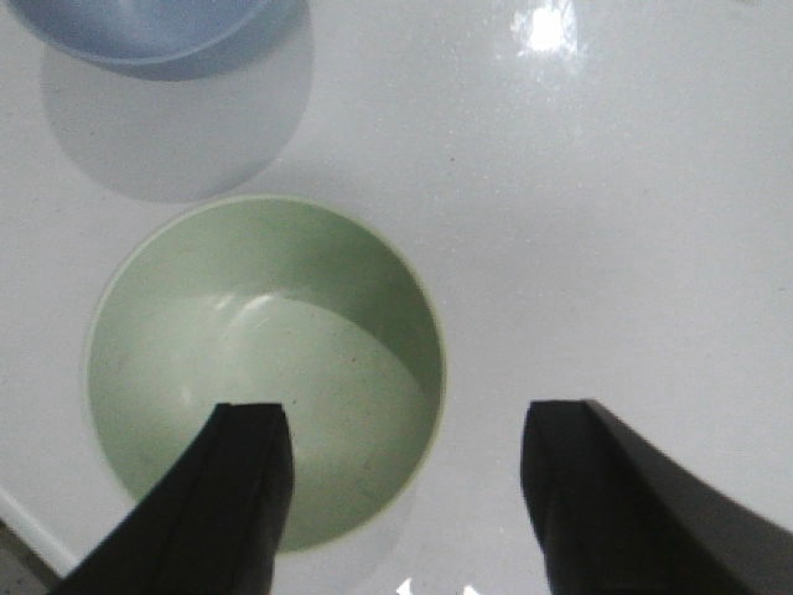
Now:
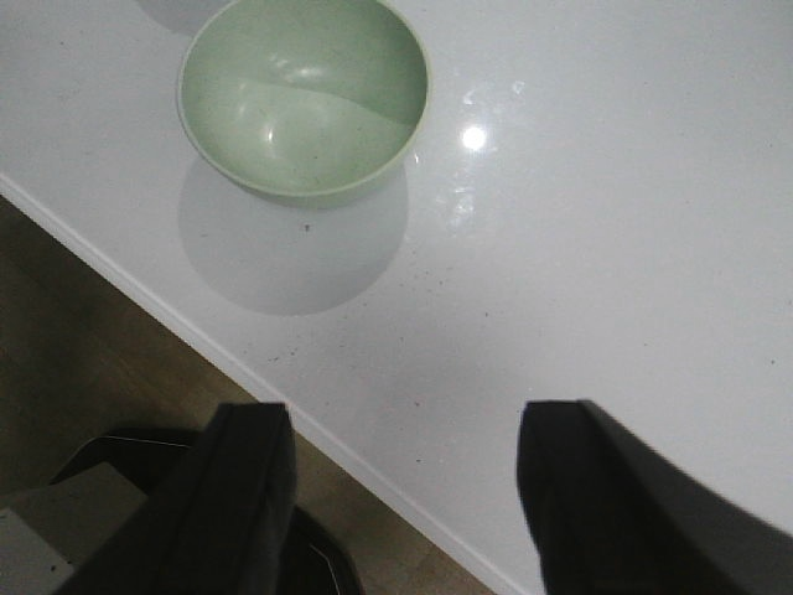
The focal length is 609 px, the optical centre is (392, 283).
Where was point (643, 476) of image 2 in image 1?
on the gripper
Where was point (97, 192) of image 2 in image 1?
out of view
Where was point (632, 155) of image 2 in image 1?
[764, 389]
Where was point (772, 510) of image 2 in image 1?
out of view
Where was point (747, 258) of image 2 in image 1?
out of view
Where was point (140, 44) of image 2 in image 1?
[40, 205]
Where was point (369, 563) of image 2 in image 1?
hidden
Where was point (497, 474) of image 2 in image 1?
out of view
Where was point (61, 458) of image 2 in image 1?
hidden
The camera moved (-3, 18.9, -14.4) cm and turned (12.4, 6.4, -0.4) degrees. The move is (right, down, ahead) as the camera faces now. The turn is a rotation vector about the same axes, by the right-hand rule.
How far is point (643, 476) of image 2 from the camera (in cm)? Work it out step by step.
Match in image 1: it moves with the camera, so can't triangulate
Depth ≈ 8.5 cm
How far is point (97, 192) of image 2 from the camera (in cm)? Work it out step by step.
Match in image 1: out of view, so can't triangulate
Depth ≈ 38.3 cm
